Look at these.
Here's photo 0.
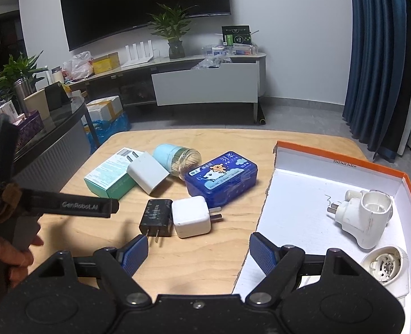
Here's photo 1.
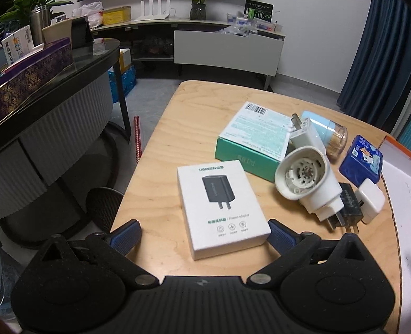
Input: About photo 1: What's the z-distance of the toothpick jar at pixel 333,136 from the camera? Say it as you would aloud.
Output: Two hundred fourteen millimetres.
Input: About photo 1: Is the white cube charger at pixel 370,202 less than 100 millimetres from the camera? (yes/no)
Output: No.
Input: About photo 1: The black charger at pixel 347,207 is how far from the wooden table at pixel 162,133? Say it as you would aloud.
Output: Two hundred twenty-eight millimetres.
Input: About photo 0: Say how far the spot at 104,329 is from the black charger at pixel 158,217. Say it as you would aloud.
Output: One hundred ninety-nine millimetres.
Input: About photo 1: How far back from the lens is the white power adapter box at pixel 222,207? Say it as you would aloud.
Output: One hundred forty-five millimetres.
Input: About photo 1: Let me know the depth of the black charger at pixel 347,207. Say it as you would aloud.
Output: One hundred fifty-seven millimetres.
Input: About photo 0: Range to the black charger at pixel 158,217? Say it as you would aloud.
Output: Two hundred thirty-two millimetres.
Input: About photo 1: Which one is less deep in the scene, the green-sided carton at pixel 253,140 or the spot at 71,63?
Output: The green-sided carton at pixel 253,140.
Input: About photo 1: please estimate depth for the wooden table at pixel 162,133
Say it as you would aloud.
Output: Two hundred thirty-nine millimetres.
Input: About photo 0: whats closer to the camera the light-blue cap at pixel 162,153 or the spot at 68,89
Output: The light-blue cap at pixel 162,153.
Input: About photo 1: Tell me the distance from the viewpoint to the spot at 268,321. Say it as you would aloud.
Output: Thirty-eight millimetres.
